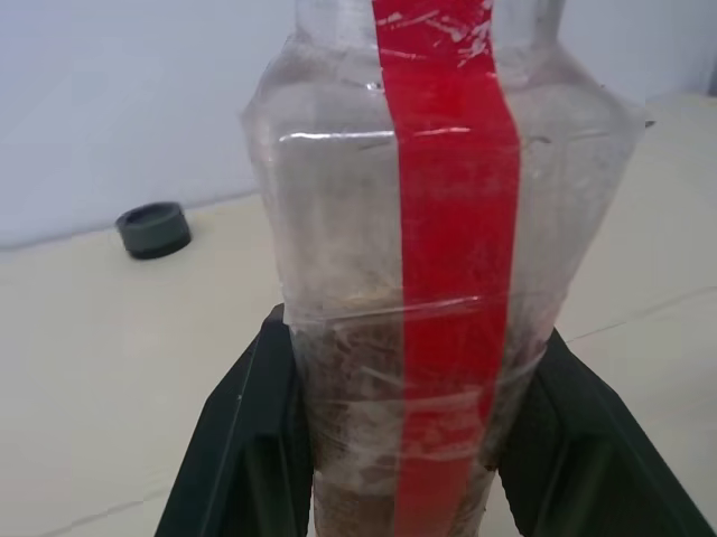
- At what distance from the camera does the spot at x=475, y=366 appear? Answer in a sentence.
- Along the camera's viewing axis, the spot at x=475, y=366 is 0.061 meters out.
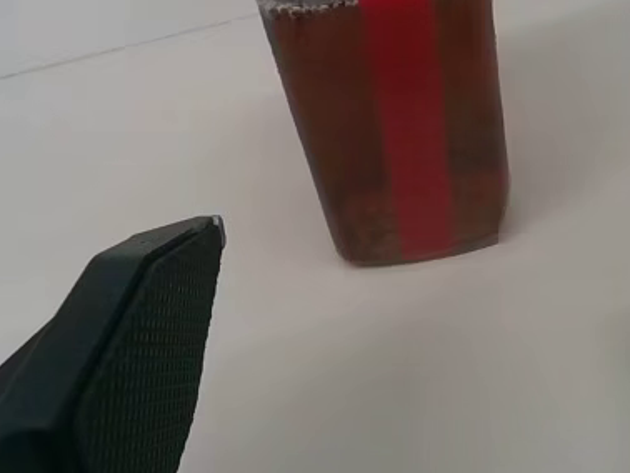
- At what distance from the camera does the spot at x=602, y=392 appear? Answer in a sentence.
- Along the camera's viewing axis, the spot at x=602, y=392 is 0.116 meters out.
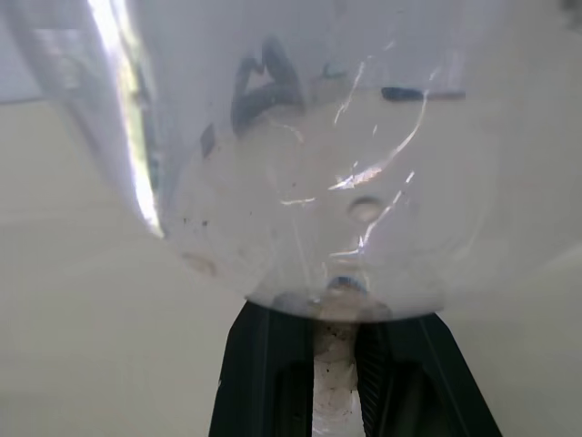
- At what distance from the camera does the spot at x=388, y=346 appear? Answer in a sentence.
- Along the camera's viewing axis, the spot at x=388, y=346 is 0.063 meters out.
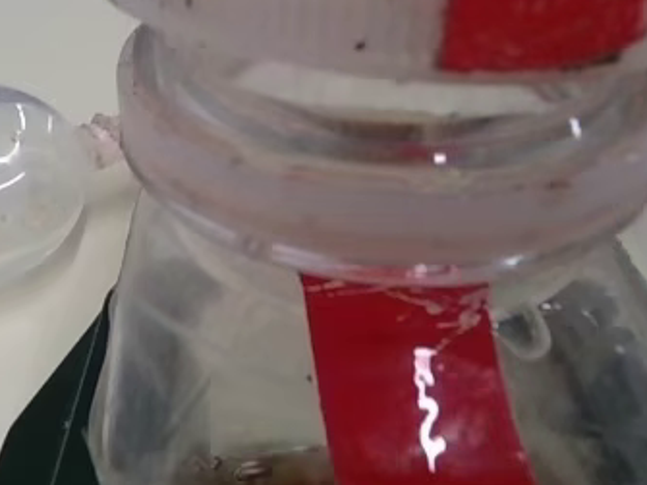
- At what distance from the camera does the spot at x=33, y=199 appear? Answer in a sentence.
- Along the camera's viewing axis, the spot at x=33, y=199 is 0.235 meters out.
